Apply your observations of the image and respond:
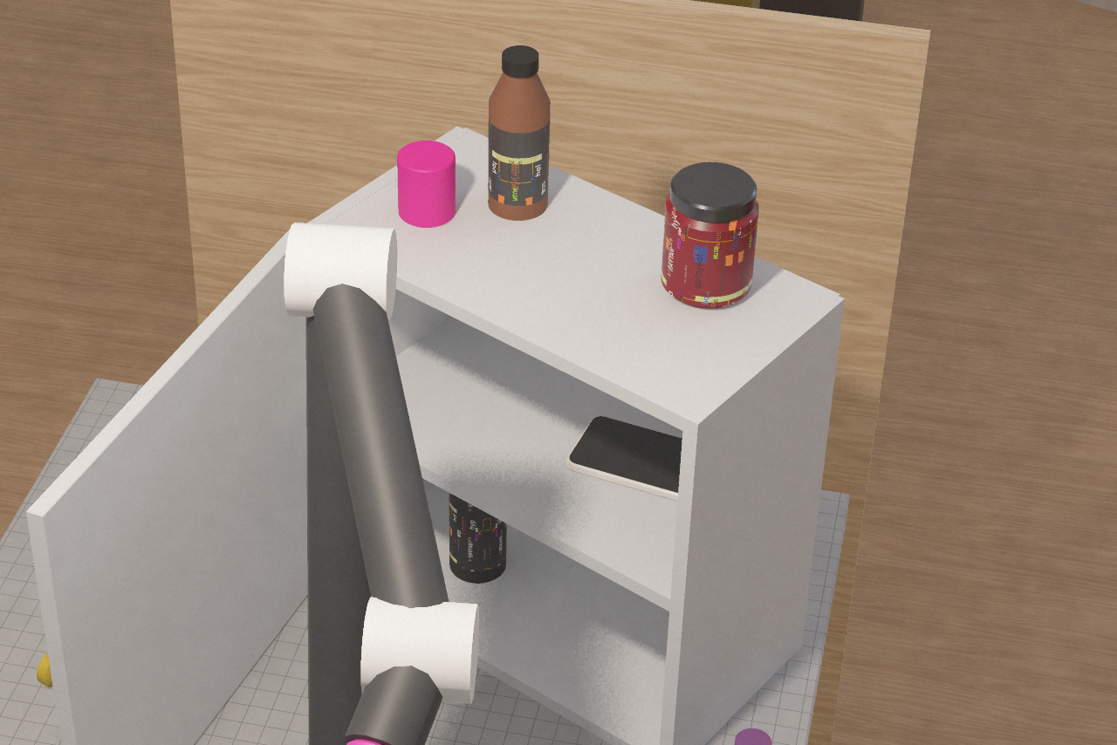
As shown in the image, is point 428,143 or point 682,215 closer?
point 682,215

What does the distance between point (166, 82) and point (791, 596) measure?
2.657 meters

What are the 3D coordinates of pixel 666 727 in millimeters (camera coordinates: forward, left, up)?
(1982, -90, -297)

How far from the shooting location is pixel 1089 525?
3522mm

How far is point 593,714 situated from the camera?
205.4cm

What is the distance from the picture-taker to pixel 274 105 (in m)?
2.567

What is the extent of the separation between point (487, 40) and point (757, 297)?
66.9cm

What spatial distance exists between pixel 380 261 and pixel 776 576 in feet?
2.075

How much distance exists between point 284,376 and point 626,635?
1.302 ft

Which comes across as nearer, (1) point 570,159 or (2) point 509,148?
(2) point 509,148

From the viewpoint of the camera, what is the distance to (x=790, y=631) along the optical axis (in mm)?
2105

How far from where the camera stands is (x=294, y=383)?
202.2 centimetres

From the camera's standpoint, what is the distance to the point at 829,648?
2884 millimetres

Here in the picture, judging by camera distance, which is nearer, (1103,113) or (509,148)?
(509,148)

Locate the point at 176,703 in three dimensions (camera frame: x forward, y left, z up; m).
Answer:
(1.972, 0.319, -0.276)

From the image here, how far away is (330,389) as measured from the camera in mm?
1518

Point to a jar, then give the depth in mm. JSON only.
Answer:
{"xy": [709, 235], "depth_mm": 1837}

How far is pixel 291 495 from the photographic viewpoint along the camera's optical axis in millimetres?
2079

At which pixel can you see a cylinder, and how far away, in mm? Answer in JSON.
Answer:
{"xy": [426, 183], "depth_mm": 1939}
